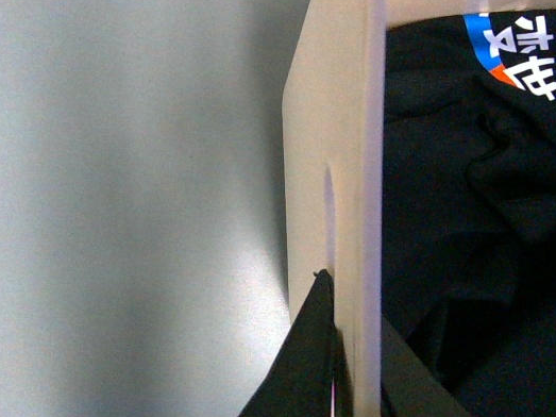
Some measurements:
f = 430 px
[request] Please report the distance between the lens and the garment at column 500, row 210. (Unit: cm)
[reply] Approximately 24.0 cm.
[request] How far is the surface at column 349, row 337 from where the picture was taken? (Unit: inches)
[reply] Approximately 2.9 in.
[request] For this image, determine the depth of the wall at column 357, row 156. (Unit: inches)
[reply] Approximately 2.6 in.
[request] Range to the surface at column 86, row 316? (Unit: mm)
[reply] Approximately 283 mm.
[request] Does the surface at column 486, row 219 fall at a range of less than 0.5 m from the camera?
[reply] Yes.
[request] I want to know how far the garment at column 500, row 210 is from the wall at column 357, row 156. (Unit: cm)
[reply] Approximately 20.7 cm.
